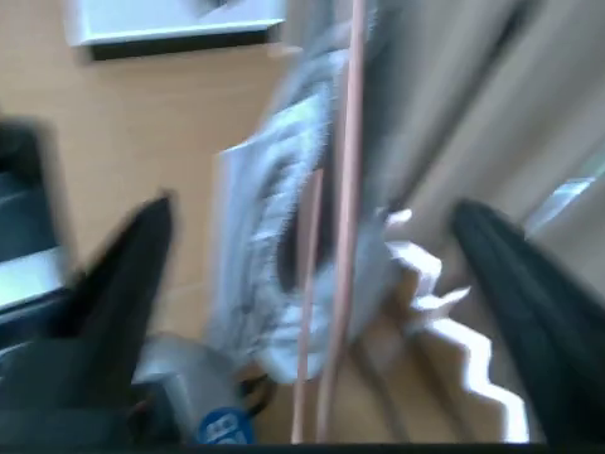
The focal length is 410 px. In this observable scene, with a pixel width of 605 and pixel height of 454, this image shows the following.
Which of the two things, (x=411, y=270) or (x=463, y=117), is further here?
(x=411, y=270)

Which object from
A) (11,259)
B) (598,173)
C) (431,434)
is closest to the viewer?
(11,259)

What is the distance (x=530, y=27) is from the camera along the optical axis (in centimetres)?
67.7

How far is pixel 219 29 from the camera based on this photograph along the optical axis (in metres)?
1.72

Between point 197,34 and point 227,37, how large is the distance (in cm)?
12.7

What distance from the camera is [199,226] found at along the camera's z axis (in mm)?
1260

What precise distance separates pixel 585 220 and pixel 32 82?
1822mm

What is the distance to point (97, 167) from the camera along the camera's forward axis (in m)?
1.36

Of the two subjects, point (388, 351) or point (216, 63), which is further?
point (216, 63)

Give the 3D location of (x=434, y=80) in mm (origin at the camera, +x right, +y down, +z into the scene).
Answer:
(282, -315, 890)

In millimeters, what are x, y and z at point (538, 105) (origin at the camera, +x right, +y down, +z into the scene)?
(403, -208, 711)

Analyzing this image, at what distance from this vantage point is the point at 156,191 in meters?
1.33

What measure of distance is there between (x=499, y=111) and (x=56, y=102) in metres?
1.50

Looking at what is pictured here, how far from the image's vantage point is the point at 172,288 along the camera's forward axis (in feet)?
3.81

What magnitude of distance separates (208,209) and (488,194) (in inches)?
31.73

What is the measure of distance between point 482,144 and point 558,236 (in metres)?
0.23

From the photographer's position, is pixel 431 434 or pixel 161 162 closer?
pixel 431 434

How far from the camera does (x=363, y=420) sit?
38.99 inches

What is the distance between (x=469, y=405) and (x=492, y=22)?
2.834 ft

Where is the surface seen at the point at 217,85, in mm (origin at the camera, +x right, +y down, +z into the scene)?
(-335, -557, 1596)

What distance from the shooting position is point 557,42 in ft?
2.11

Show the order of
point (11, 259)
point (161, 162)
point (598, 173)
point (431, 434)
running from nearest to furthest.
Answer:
point (11, 259)
point (598, 173)
point (431, 434)
point (161, 162)

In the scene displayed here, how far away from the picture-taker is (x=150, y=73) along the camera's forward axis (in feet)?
5.31
